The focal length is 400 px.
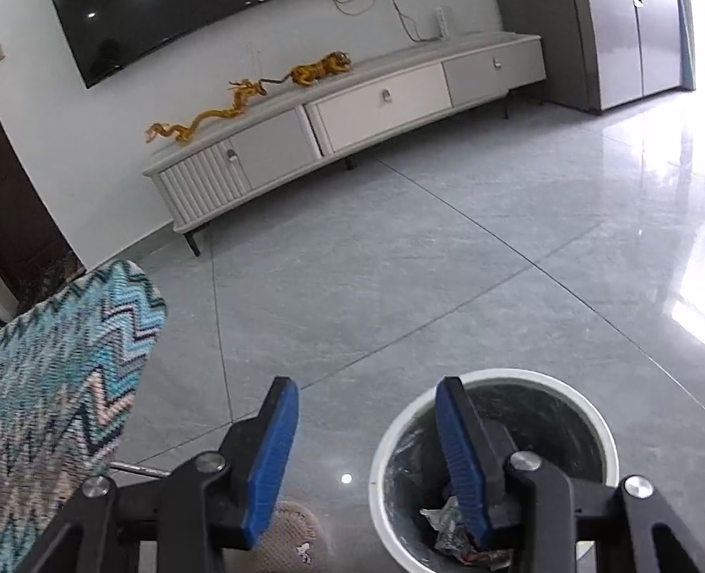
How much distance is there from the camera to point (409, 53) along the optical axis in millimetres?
1465

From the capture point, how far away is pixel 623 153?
114.3 centimetres

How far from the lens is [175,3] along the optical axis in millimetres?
1127

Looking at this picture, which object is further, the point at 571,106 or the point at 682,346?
the point at 571,106

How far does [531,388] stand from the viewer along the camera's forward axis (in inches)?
15.31

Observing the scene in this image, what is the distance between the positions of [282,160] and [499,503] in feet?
4.83

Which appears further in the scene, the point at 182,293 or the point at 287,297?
the point at 182,293

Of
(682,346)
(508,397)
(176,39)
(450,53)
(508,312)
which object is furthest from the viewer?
(450,53)

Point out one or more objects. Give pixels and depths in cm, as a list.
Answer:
- low white TV cabinet [347,126]: 143.7 cm
- grey tiled floor [438,268]: 98.4 cm

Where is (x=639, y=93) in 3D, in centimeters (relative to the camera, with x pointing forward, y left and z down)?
(139.0, -139.8, -95.0)

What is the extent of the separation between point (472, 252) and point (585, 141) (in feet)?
2.71

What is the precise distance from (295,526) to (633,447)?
55.6cm

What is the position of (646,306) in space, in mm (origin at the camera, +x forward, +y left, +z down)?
(673, -623, 44)

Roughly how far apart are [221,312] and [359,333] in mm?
468

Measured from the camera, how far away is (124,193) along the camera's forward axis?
1.50 m

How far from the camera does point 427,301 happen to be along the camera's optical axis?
2.989 ft

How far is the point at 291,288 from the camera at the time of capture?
111.4 centimetres

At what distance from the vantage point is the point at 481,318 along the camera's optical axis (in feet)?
2.68
